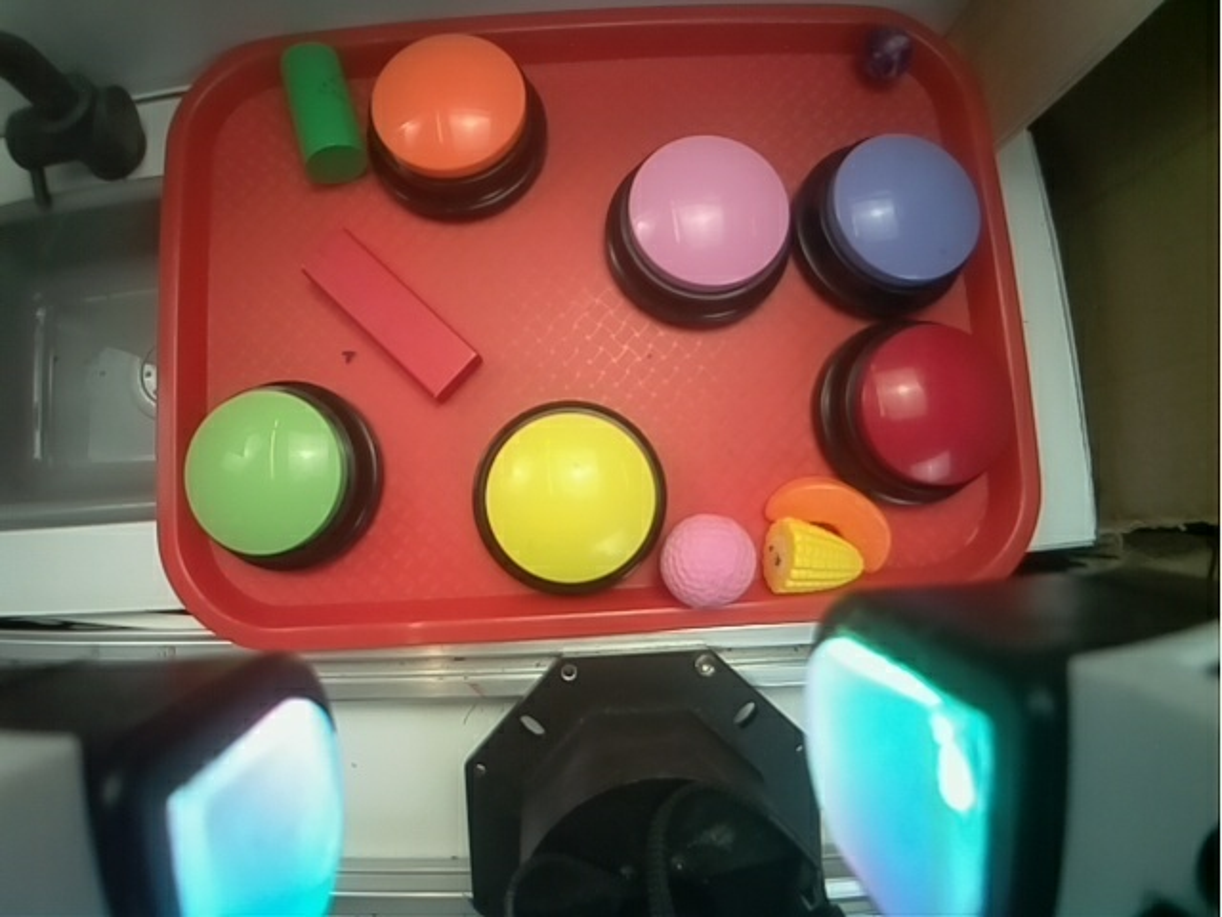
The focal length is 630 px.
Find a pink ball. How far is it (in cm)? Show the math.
Location: (709, 558)
Endpoints: (661, 560), (757, 560)
Size in the image = 757 - 661 = 96 px
Physical size: about 4.3 cm
Distance = focal length * physical size / size in the image = 630 * 4.3 / 96 = 28.2 cm
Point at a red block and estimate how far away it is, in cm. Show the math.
Location: (388, 316)
Endpoints: (370, 337), (414, 291)
Size in the image = sqrt((414 - 370)^2 + (337 - 291)^2) = 64 px
Physical size: about 3.0 cm
Distance = focal length * physical size / size in the image = 630 * 3.0 / 64 = 29.5 cm
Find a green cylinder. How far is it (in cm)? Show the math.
Location: (323, 109)
Endpoints: (292, 123), (352, 103)
Size in the image = sqrt((352 - 292)^2 + (123 - 103)^2) = 63 px
Physical size: about 3.1 cm
Distance = focal length * physical size / size in the image = 630 * 3.1 / 63 = 31.0 cm
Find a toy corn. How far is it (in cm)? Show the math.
Location: (810, 554)
Endpoints: (761, 557), (859, 551)
Size in the image = sqrt((859 - 761)^2 + (557 - 551)^2) = 98 px
Physical size: about 4.4 cm
Distance = focal length * physical size / size in the image = 630 * 4.4 / 98 = 28.3 cm
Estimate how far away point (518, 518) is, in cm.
26.9
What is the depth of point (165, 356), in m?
0.296
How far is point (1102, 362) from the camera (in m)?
0.317
